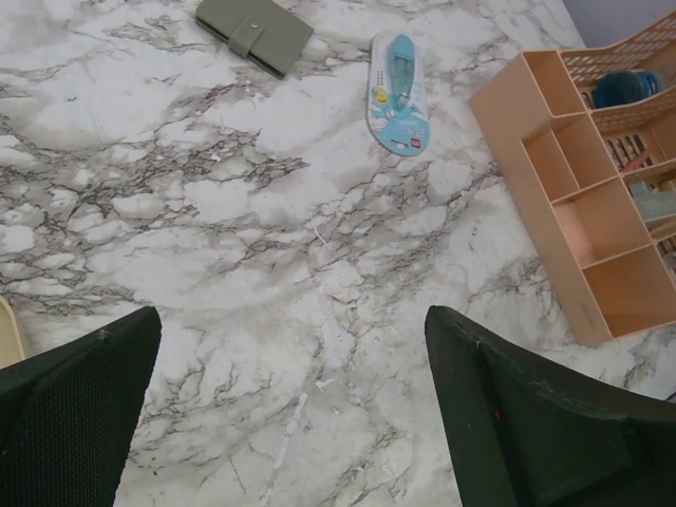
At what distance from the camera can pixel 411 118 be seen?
0.530m

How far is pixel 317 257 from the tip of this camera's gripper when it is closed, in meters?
0.279

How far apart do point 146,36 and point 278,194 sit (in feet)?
0.638

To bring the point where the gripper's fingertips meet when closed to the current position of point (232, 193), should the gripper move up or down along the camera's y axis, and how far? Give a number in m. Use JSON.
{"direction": "up", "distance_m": 0.074}

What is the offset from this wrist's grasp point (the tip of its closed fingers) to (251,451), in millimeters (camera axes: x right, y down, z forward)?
(-52, 134, 202)

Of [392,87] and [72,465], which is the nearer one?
[72,465]

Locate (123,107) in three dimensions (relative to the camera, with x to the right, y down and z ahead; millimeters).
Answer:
(-189, -128, 391)

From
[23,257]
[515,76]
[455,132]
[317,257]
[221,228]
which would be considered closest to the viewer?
[23,257]

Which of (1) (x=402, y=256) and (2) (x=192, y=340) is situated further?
(1) (x=402, y=256)

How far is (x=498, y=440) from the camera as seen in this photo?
0.314 ft

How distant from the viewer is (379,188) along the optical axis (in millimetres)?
482

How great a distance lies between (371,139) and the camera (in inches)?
19.61

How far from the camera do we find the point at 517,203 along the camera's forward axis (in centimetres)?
55.9

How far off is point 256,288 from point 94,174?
0.162 meters

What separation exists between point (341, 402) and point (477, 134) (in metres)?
0.369

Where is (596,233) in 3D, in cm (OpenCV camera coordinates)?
(30.0, -2.3, 54.7)

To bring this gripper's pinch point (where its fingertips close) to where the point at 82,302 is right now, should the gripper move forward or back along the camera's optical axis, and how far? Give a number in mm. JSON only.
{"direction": "forward", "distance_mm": 183}

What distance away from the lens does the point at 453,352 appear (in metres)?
0.123

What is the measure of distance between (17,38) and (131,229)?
0.628 feet

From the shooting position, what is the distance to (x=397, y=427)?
0.408 meters

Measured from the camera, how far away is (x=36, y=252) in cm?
32.8

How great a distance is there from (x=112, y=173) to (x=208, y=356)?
0.171m

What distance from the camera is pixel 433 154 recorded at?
20.86 inches

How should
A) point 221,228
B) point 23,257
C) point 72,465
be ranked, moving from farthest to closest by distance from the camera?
point 221,228, point 23,257, point 72,465

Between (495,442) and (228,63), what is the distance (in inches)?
17.51

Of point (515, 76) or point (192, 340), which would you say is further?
point (515, 76)

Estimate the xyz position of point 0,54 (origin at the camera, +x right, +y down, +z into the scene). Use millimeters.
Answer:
(-278, -164, 361)
